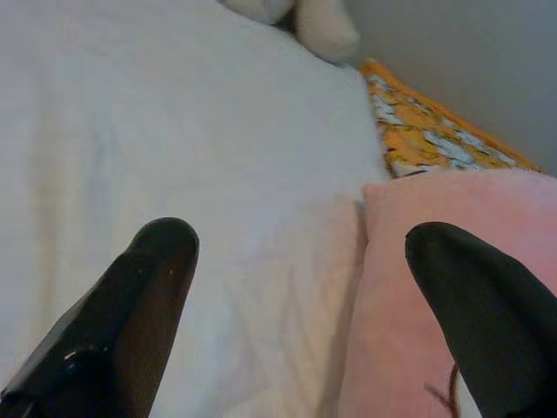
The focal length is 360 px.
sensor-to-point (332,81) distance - 86.8 cm
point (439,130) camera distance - 98.3 cm
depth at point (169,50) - 55.4 cm
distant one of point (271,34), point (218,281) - Point (271,34)
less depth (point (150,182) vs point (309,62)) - Point (150,182)
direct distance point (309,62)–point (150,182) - 70.2 cm
